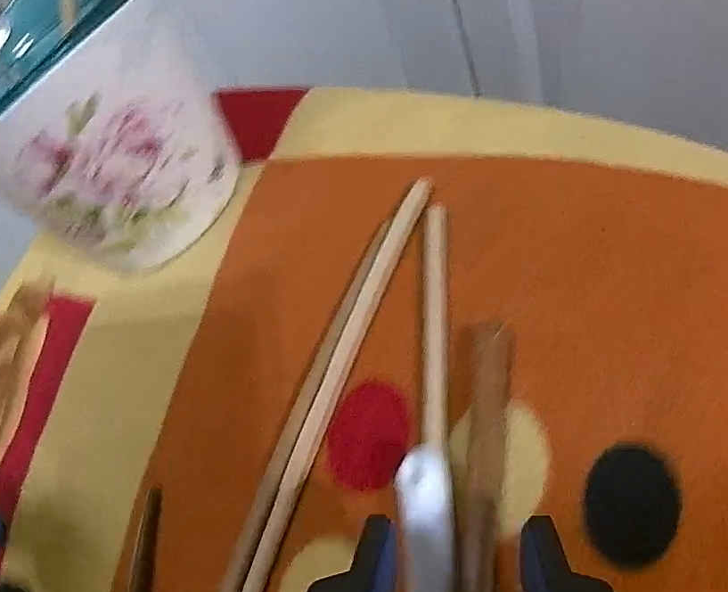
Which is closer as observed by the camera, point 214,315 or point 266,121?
point 214,315

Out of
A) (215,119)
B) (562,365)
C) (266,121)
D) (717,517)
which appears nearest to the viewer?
(717,517)

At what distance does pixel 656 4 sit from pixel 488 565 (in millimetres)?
477

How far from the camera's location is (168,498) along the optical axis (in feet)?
0.585

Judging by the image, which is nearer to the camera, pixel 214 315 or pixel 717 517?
pixel 717 517

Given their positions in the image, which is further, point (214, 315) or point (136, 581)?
point (214, 315)

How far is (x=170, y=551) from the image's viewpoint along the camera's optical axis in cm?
16.6

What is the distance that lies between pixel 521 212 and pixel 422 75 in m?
0.475

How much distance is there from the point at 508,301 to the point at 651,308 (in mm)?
46

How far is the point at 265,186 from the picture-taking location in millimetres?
254

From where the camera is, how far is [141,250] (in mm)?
240

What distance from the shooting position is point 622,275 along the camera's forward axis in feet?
0.532

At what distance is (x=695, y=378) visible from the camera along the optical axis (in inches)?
5.33

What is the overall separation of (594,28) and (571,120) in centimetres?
32.2

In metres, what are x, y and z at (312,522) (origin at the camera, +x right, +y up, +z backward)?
(-0.017, -0.067, -0.154)

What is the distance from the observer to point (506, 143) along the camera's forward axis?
214mm

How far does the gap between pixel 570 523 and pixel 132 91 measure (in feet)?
0.690

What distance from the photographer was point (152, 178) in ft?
0.713

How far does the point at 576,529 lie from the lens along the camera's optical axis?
0.412 ft

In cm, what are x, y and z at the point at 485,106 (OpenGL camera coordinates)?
(5.1, 8.6, -23.2)

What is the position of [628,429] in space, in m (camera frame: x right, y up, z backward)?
(0.073, -0.035, -0.135)

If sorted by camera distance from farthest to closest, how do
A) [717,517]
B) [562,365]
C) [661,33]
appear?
[661,33] > [562,365] > [717,517]

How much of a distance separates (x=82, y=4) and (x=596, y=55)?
44.6cm
